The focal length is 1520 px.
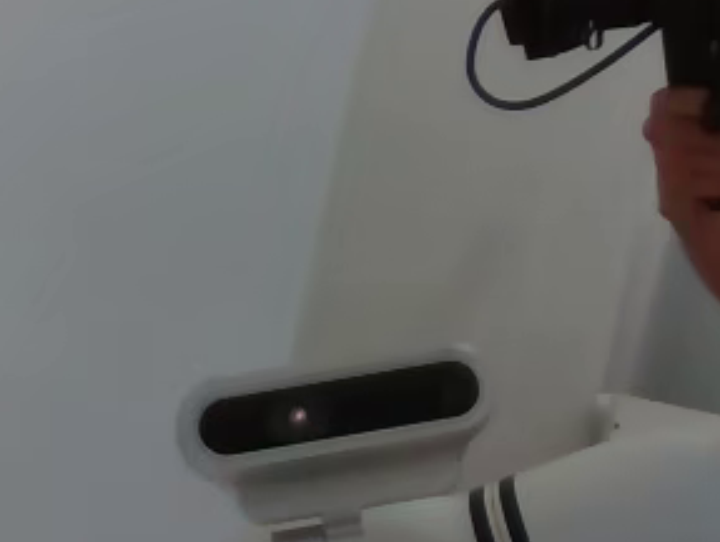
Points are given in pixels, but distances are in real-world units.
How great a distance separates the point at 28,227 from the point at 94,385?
9.9 centimetres

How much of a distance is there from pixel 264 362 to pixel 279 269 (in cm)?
5.5

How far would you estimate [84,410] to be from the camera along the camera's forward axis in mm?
867

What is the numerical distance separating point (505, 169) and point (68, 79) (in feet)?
3.403

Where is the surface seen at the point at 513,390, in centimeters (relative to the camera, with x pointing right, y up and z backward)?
(18.1, -14.2, -182.6)

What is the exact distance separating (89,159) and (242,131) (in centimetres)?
9.0

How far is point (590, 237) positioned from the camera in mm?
1847

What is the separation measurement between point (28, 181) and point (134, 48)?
9.8cm

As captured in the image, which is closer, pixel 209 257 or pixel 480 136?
pixel 209 257

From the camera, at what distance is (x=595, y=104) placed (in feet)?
6.161

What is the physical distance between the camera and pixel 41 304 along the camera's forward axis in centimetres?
86.8

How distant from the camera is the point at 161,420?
34.46 inches

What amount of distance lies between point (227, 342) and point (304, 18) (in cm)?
19.4

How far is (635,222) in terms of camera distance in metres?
1.852

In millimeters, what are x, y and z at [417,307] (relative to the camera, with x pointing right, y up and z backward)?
(68, -43, -1817)

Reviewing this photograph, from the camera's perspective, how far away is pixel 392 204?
1.852 m

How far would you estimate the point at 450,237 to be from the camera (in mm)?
1840

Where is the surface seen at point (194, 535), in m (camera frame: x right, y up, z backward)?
(-0.095, -0.153, -0.872)

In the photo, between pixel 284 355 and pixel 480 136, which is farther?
pixel 480 136

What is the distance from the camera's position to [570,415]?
1824mm
